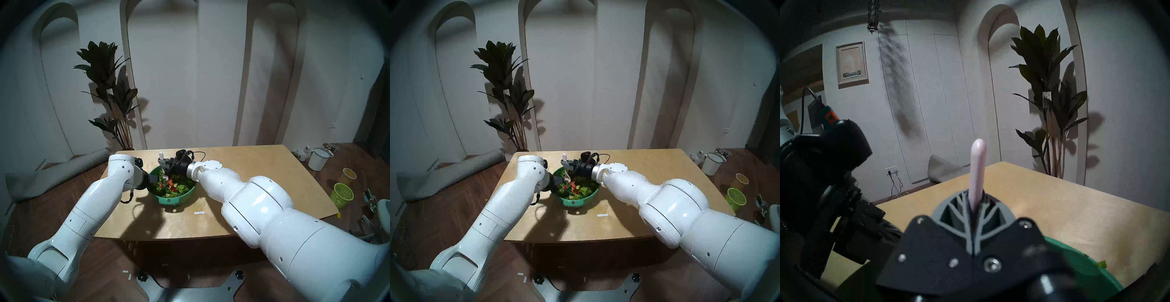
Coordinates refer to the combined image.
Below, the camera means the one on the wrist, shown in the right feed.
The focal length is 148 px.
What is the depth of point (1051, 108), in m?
1.12
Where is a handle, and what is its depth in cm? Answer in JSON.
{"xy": [977, 169], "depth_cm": 9.3}
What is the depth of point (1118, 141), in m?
1.00
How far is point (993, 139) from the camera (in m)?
2.30
